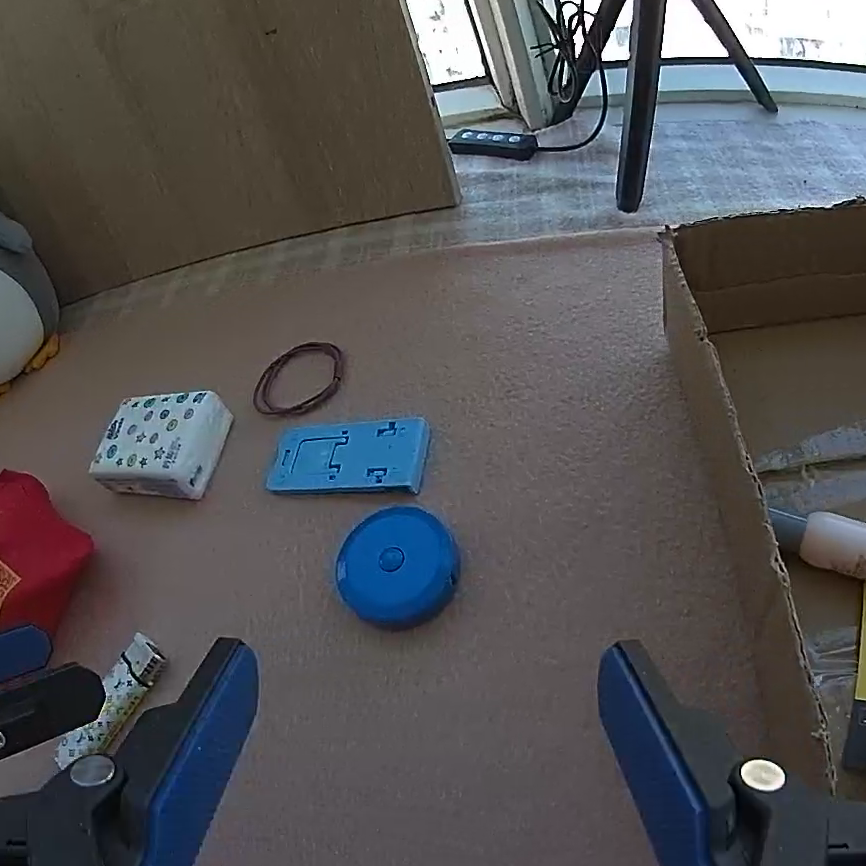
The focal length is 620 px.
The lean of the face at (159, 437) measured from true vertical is 87 degrees.
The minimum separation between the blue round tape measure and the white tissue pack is 4 inches.
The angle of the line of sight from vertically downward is 40 degrees.
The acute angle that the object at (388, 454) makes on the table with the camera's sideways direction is 10 degrees.
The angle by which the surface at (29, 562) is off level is 27 degrees.
